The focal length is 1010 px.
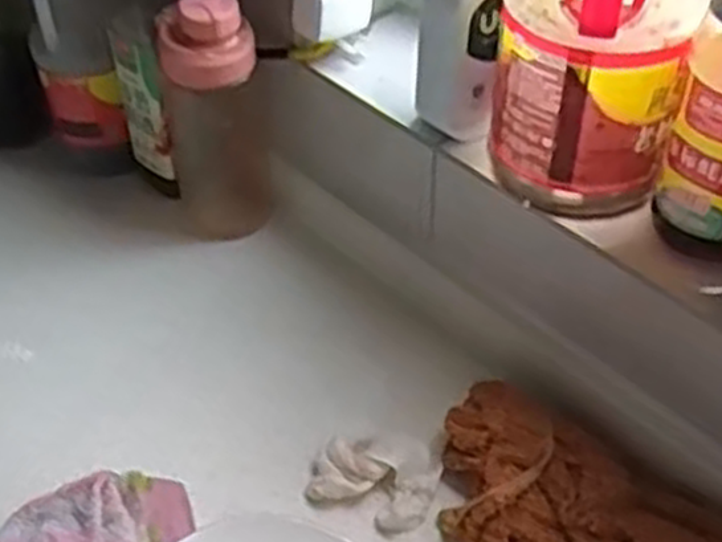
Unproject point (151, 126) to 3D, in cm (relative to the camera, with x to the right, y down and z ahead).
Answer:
(-16.7, -11.5, 80.9)

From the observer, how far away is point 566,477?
621 millimetres

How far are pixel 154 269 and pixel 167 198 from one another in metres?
0.074

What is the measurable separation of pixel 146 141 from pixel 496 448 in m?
0.391

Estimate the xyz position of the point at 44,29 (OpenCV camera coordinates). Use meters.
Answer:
(-0.247, -0.188, 0.791)

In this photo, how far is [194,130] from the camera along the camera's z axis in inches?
31.39

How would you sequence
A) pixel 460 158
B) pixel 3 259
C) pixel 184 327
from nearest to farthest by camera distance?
1. pixel 460 158
2. pixel 184 327
3. pixel 3 259

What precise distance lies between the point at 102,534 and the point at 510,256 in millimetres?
330

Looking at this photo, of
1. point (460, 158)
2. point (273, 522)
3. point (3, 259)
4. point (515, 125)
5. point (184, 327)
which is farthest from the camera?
point (3, 259)

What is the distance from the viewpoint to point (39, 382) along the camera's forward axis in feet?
2.369

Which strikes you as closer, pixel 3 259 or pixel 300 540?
pixel 300 540

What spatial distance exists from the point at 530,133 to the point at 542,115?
1.6 cm

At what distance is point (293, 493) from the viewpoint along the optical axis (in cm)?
69.0

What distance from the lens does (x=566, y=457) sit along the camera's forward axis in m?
0.628

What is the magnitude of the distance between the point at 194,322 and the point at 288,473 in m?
0.145

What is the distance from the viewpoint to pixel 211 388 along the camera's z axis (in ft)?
2.409

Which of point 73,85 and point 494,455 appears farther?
point 73,85

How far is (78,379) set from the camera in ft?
2.375

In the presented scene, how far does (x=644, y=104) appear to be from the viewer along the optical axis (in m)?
0.567

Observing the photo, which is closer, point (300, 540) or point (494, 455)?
point (300, 540)

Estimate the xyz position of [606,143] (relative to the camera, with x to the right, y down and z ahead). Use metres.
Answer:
(0.139, -0.072, 0.582)

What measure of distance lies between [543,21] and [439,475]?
0.945ft

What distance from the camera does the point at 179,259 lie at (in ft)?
2.693
